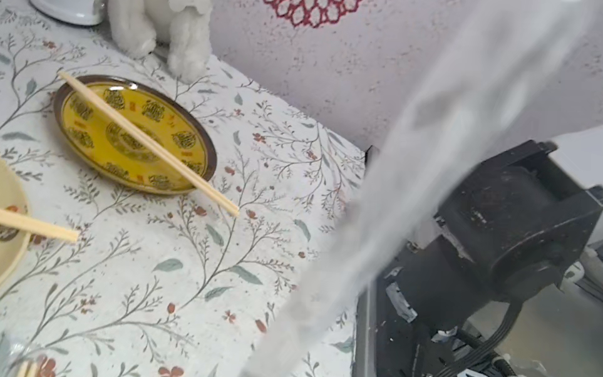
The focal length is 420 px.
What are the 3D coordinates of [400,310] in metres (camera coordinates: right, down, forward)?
(0.081, 0.101, 0.392)

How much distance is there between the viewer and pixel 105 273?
0.249 meters

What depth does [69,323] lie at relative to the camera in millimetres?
211

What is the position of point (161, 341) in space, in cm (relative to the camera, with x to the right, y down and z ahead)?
(-8.5, 8.8, 23.9)

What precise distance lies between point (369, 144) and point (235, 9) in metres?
0.276

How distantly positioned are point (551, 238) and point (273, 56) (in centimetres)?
46.0

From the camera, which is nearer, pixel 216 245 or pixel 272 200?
pixel 216 245

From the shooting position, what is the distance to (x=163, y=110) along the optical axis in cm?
42.7

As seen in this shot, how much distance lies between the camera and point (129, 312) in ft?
0.785

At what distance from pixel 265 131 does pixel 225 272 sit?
10.06 inches

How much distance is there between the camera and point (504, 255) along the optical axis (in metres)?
0.315

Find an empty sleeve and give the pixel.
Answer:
(387, 210)

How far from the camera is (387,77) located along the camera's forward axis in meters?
0.661

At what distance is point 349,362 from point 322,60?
1.455 feet

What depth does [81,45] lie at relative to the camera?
0.440m

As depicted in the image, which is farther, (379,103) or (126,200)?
(379,103)

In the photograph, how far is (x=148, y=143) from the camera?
1.158 ft

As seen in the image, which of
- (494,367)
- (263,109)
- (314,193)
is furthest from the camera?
(263,109)
